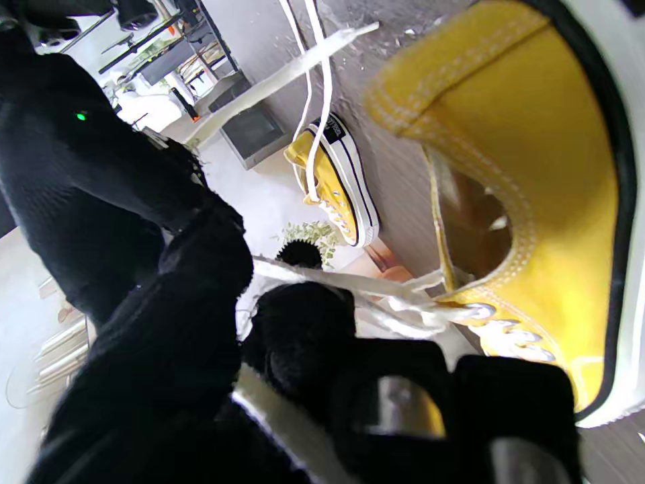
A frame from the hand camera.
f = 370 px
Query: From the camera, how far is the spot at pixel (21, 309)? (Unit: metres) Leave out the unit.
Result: 0.765
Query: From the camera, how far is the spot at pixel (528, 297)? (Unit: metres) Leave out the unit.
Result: 0.112
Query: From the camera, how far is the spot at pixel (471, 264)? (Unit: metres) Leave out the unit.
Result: 0.118
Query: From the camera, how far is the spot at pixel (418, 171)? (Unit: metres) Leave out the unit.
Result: 0.266
